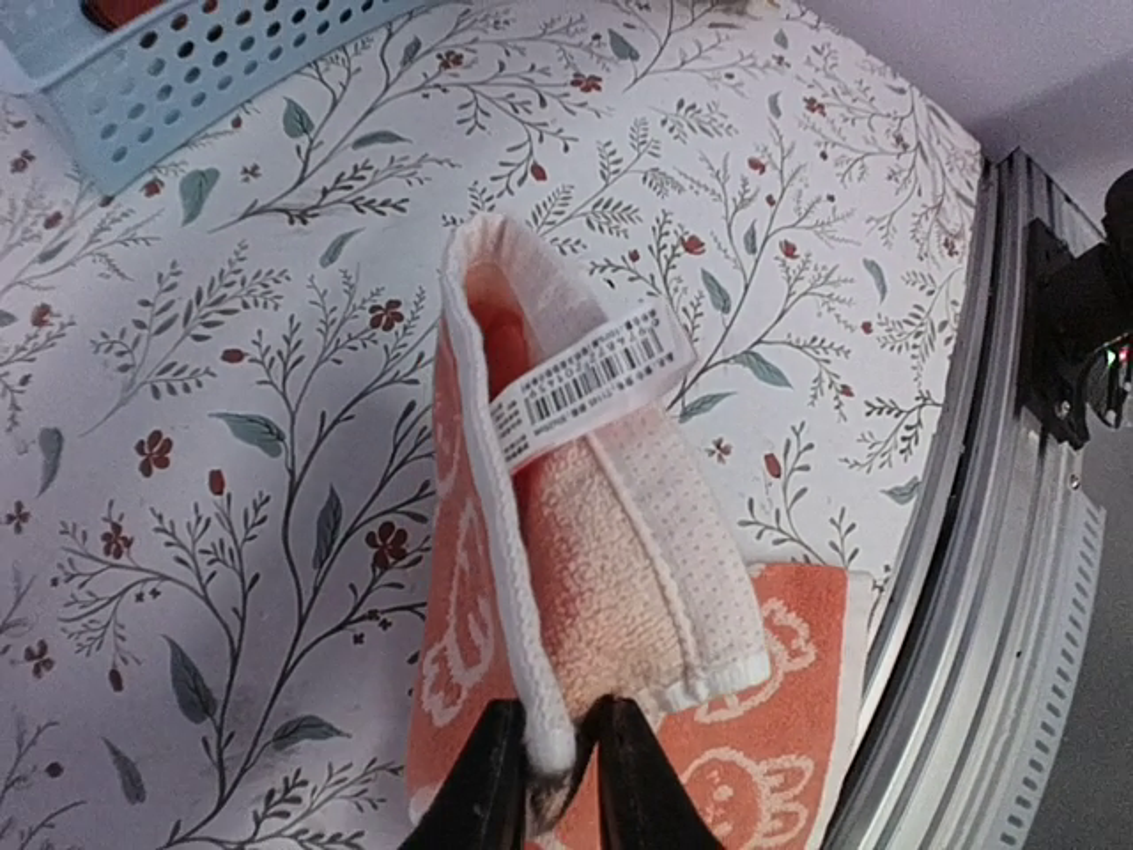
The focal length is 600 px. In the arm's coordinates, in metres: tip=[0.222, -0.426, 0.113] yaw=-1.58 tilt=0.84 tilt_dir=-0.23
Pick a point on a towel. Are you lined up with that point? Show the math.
Towel: at (592, 579)
Going straight down, the gripper lands at: (563, 721)
Offset right in the picture ≈ 0.002 m
Offset up in the picture ≈ 0.024 m
Picture right, in the arm's axes = (cos(yaw), sin(yaw)) = (cos(-1.58), sin(-1.58)) = (-0.009, -1.000)
Picture up, in the arm's axes = (-sin(yaw), cos(yaw)) = (1.000, -0.009)
Move = offset right * picture right + offset up * picture up = 0.002 * (-0.009, -1.000) + 0.024 * (1.000, -0.009) = (0.024, -0.002) m
Goal = tip + move = (0.222, -0.426) + (0.024, -0.002) = (0.246, -0.428) m
Length of the move = sqrt(0.024^2 + (-0.002)^2) = 0.024 m
Lined up (within 0.02 m)? 0.024 >= 0.02, so no
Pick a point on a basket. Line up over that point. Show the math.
Basket: at (131, 92)
Going straight down, the gripper lands at: (563, 721)
Offset right in the picture ≈ -0.168 m
Offset up in the picture ≈ 0.202 m
Picture right, in the arm's axes = (cos(yaw), sin(yaw)) = (cos(-1.58), sin(-1.58)) = (-0.009, -1.000)
Picture up, in the arm's axes = (-sin(yaw), cos(yaw)) = (1.000, -0.009)
Move = offset right * picture right + offset up * picture up = -0.168 * (-0.009, -1.000) + 0.202 * (1.000, -0.009) = (0.204, 0.166) m
Goal = tip + move = (0.222, -0.426) + (0.204, 0.166) = (0.426, -0.260) m
Length of the move = sqrt(0.204^2 + 0.166^2) = 0.263 m
Lined up to begin with (within 0.02 m)? 0.263 >= 0.02, so no
